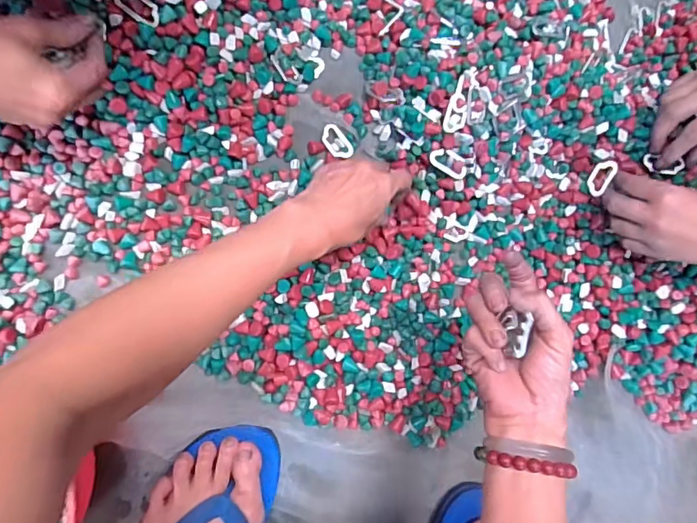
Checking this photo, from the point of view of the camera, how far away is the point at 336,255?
0.50m

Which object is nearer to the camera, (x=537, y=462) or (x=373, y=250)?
(x=537, y=462)

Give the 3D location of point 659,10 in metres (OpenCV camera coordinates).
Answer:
(0.354, -0.286, 0.546)

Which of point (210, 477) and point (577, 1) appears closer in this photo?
point (210, 477)

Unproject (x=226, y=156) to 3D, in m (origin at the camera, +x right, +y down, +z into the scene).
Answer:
(-0.120, -0.104, 0.499)

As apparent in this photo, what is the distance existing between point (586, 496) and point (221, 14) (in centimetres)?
60.8

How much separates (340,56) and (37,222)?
32.9cm

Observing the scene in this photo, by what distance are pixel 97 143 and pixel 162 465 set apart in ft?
1.01

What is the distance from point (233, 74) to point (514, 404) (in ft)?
1.24

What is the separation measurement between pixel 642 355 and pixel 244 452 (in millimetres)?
422

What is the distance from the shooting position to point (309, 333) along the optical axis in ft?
1.61

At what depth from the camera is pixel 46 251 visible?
1.575ft

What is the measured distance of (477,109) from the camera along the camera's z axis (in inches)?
18.92

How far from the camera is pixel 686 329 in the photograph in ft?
1.69

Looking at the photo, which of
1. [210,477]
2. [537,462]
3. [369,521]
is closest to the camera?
[537,462]

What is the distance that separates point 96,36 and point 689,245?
528 millimetres

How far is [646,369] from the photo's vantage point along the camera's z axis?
21.55 inches

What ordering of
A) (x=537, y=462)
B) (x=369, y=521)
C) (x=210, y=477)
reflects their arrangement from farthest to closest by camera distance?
(x=369, y=521)
(x=210, y=477)
(x=537, y=462)

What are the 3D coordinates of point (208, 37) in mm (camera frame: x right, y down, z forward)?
(-127, -203, 455)

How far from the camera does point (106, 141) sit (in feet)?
1.57

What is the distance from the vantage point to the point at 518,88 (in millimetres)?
481

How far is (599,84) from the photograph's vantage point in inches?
20.12
